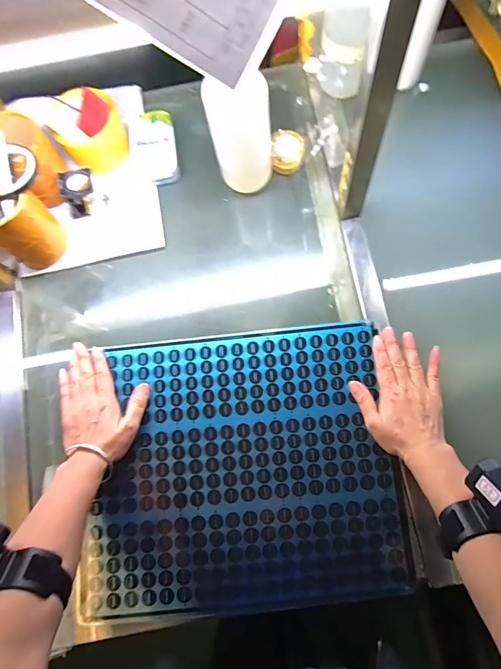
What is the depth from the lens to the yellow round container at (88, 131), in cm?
54.0
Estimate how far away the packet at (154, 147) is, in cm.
56.2
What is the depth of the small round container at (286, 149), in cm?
55.4
